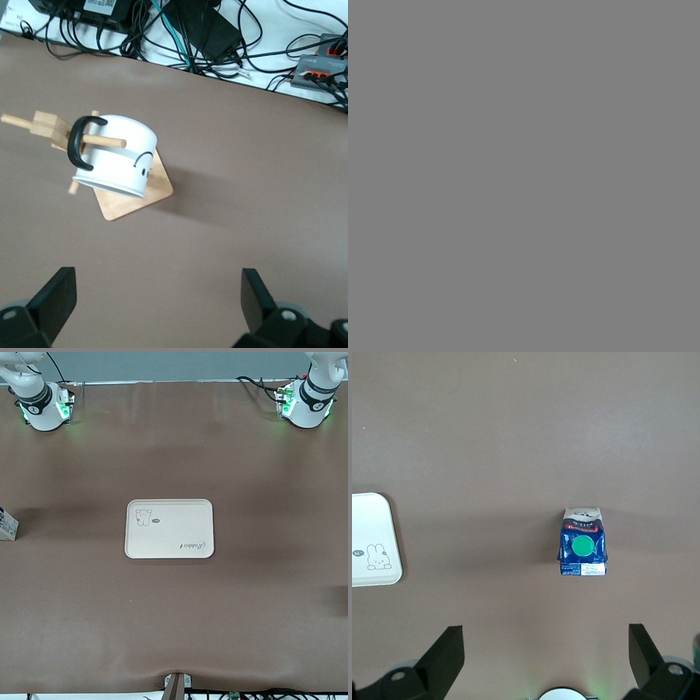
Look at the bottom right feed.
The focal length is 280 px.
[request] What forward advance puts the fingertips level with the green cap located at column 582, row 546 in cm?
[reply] 27.2
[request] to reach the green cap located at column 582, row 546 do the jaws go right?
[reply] Yes
